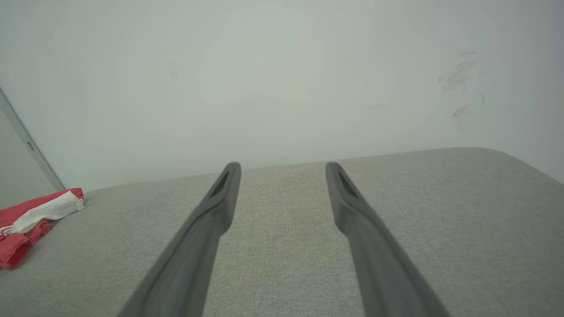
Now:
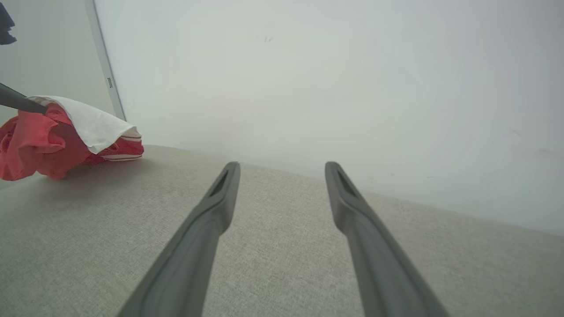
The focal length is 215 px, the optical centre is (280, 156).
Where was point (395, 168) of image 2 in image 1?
[299, 145]
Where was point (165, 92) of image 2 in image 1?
[92, 139]
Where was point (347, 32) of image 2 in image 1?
[232, 58]
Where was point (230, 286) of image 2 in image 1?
hidden
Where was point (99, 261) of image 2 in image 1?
[91, 268]
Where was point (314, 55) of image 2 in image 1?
[214, 79]
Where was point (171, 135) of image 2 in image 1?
[111, 177]
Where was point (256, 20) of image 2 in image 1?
[159, 61]
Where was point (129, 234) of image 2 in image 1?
[107, 247]
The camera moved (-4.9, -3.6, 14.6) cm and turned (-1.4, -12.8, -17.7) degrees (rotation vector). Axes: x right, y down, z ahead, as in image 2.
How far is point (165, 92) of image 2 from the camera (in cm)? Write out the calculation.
In image 1: (92, 139)
Lens distortion: too large to triangulate
Depth by eye ~ 73.0 cm
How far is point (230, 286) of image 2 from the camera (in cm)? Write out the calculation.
In image 1: hidden, so can't triangulate
Depth by eye ~ 19.5 cm
